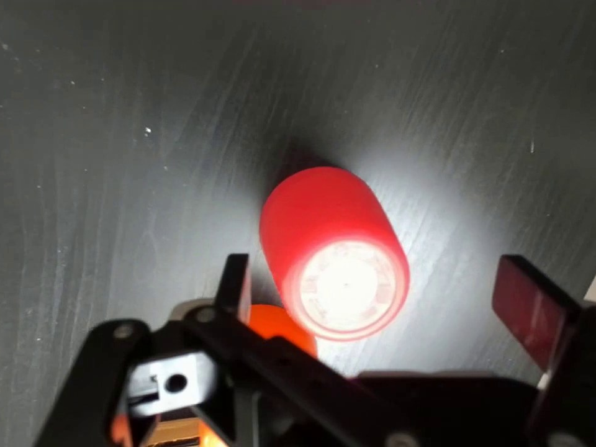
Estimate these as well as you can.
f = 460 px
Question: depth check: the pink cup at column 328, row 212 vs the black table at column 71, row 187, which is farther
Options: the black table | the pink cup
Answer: the black table

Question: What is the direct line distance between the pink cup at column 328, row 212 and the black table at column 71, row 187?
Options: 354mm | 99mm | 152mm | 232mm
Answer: 152mm

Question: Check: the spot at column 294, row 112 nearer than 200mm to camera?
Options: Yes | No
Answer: No

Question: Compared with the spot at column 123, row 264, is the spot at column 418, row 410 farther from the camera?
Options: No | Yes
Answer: No

